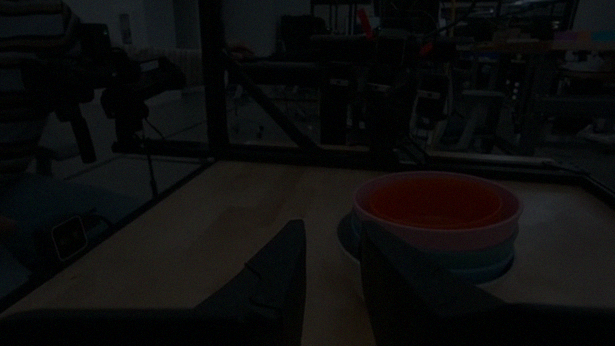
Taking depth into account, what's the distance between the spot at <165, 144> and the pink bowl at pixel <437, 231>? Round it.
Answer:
~73 centimeters.
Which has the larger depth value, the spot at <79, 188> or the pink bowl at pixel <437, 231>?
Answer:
The spot at <79, 188>.
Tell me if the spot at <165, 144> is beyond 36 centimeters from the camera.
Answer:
Yes.
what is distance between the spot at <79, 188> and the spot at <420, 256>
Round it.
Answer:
~77 centimeters.
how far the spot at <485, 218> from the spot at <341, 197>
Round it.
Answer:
~30 centimeters.
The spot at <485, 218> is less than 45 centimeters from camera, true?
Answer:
Yes.
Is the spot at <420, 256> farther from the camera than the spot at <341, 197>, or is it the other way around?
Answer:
The spot at <341, 197>.
